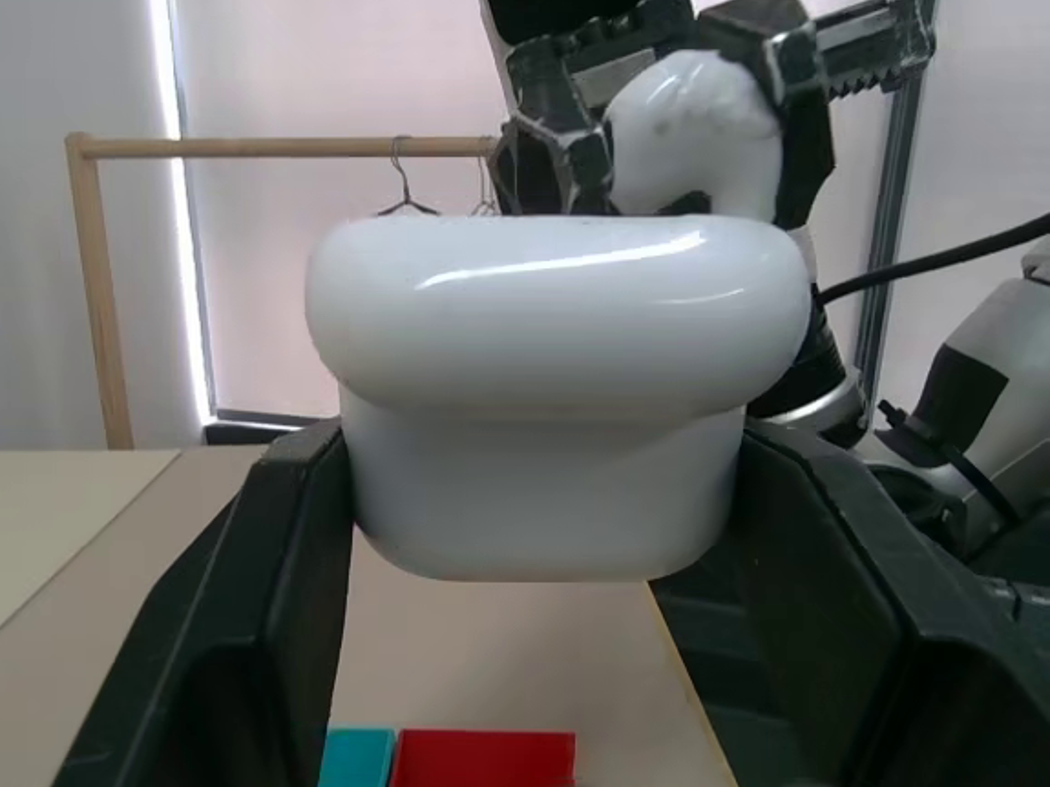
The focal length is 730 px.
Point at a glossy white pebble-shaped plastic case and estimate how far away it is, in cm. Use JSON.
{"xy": [548, 377], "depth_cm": 7.4}
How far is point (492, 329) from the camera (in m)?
0.072
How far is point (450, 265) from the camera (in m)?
0.073
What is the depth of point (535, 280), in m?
0.072
